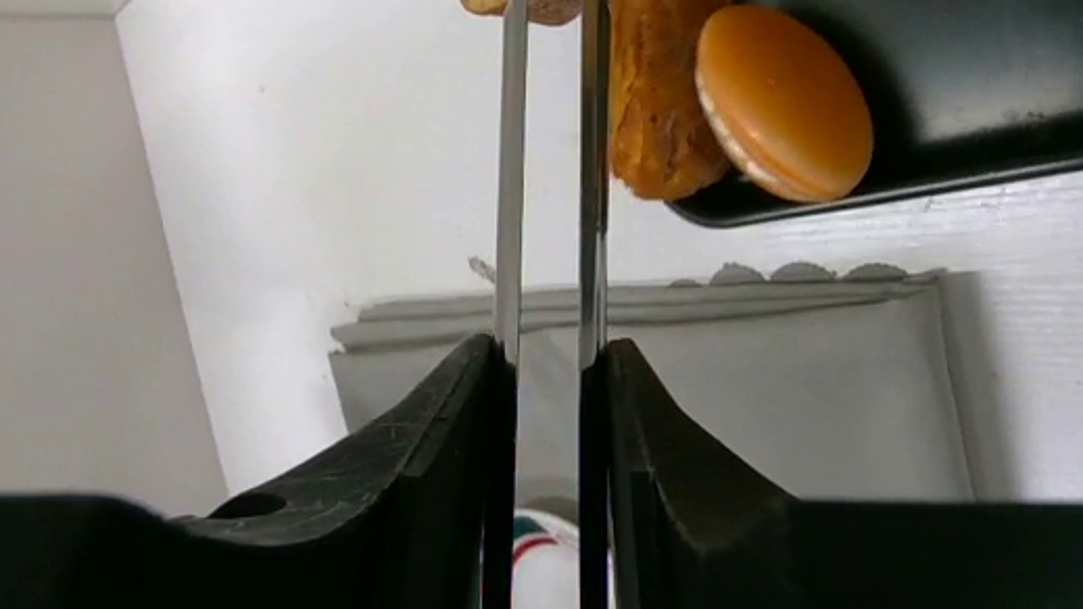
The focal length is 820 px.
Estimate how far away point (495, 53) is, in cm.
45.2
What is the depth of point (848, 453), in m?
0.33
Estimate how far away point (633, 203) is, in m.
0.40
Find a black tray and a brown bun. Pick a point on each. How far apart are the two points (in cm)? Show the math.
Black tray: pixel (1006, 65), depth ≈ 27.3 cm
Brown bun: pixel (783, 103), depth ≈ 28.7 cm
Gap across the image ≈ 7.3 cm
Depth gap = 28.7 - 27.3 = 1.4 cm
Total distance = √(gap across the image² + depth gap²) = √(7.3² + 1.4²) = 7.4 cm
